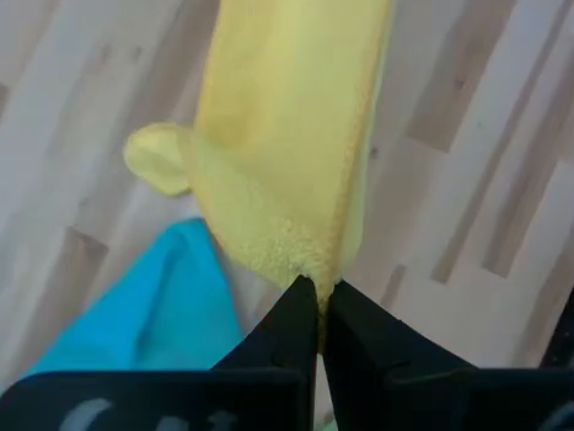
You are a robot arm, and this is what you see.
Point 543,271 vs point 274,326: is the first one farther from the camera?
yes

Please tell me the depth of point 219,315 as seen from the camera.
approx. 12.0 inches

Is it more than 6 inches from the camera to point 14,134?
yes

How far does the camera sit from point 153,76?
approx. 13.0 inches

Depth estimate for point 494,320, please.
approx. 12.9 inches

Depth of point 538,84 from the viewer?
approx. 13.2 inches

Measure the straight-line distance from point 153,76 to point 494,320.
approx. 13.7 inches

